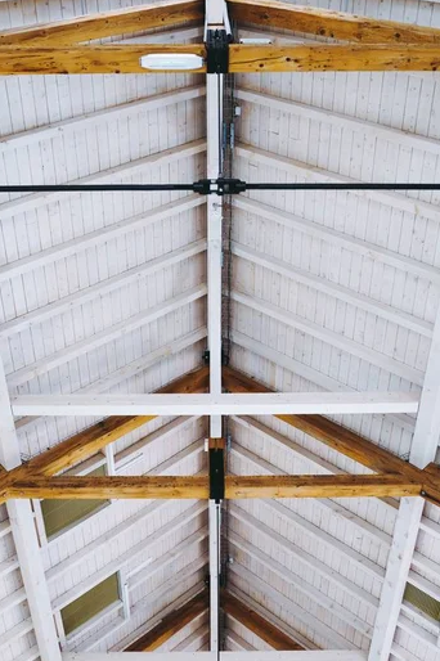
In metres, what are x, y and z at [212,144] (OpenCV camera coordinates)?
(-0.07, -1.73, 7.14)

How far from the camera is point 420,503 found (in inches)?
321

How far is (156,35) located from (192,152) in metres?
1.28

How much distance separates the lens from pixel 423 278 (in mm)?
7462

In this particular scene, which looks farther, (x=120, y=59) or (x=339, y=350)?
(x=339, y=350)

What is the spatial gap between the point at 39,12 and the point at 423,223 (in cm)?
398

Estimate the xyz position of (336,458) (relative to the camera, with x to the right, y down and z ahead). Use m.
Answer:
(1.43, 1.57, 9.31)

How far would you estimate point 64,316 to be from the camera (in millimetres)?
8071

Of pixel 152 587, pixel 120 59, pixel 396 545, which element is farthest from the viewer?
pixel 152 587

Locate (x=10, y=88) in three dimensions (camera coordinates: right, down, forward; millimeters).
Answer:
(-1835, -2127, 6721)

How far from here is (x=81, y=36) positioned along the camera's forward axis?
6.60 meters

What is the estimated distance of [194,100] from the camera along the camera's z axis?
8.20m

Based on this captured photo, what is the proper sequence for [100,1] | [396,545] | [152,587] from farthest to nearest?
1. [152,587]
2. [396,545]
3. [100,1]

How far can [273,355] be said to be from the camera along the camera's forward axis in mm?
9306

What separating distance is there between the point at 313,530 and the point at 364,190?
4502 mm

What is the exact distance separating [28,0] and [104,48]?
50.6 inches

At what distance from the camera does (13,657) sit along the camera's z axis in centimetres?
912

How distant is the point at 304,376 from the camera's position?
29.7 feet

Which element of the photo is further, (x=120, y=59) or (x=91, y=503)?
(x=91, y=503)

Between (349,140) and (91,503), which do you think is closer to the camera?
(349,140)

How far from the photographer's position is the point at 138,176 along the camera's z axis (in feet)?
26.3

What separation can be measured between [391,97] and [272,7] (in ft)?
4.55

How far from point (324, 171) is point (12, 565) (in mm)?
5559
